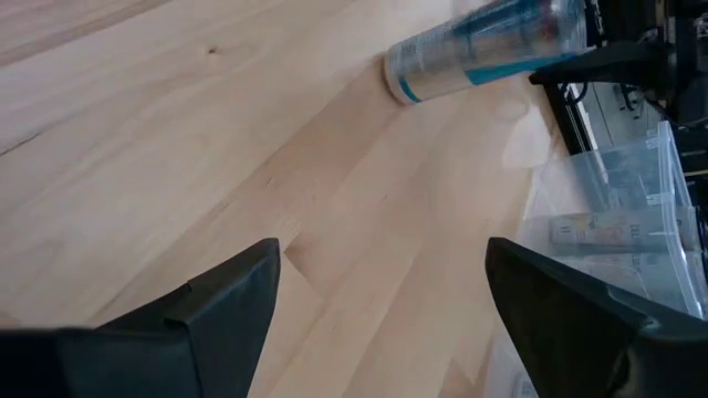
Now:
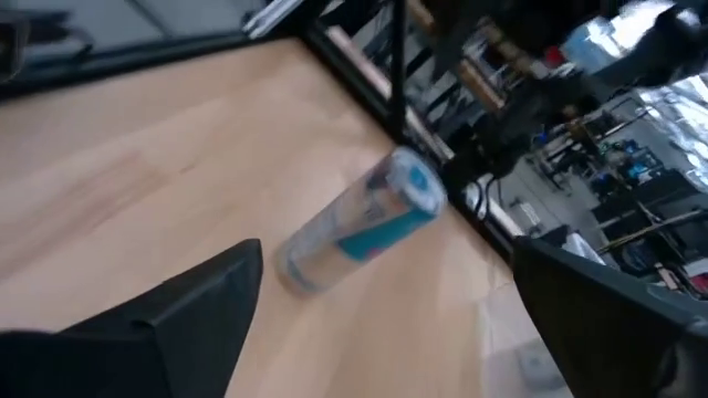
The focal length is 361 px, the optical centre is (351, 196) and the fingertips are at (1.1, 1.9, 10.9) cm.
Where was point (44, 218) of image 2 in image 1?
out of view
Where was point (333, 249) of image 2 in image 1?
[454, 60]
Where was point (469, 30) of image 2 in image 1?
out of view
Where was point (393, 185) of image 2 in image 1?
[553, 6]
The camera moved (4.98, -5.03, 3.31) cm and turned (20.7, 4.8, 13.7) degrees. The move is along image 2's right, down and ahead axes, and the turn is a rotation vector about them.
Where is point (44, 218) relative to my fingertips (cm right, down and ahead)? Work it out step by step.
Same point in image 1: out of view, so can't triangulate
Estimated depth ~ 20.0 cm
Right of the camera ~ -17.2 cm
Down from the camera ~ 1.2 cm
From the fingertips = (right, down, depth) - fingertips = (-17.2, 1.2, 20.0) - (1.1, 1.9, 10.9) = (-18.3, -0.7, 9.1) cm
Would closing now pinch that exact spot? no
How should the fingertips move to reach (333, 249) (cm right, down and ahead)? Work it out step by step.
Same point in image 1: (454, 60)
Lens distortion: small
Corrected for the turn = (454, 60) rotated by (-20.7, -4.8, -13.7) degrees = (399, 181)
Shift in y = 181 - 249 = -68 px
Pixels from centre = 181 - 196 = -15 px
Depth = (focal length * move down - pixels from centre * move ahead) / shift = (361 * (-5.03) - (-15) * 3.31) / (-68) = (-1815.83 - (-49.65)) / (-68) = -1766.18 / (-68) = 26.0 cm
Right of the camera = (x - centre x) * depth / focal length = (333 - 351) * 26.0 / 361 = -1.3 cm
Down from the camera = (y - centre y) * depth / focal length = (249 - 196) * 26.0 / 361 = 3.8 cm
From the fingertips = (right, down, depth) - fingertips = (-1.3, 3.8, 26.0) - (1.1, 1.9, 10.9) = (-2.4, 1.9, 15.1) cm
Would closing now pinch that exact spot? no
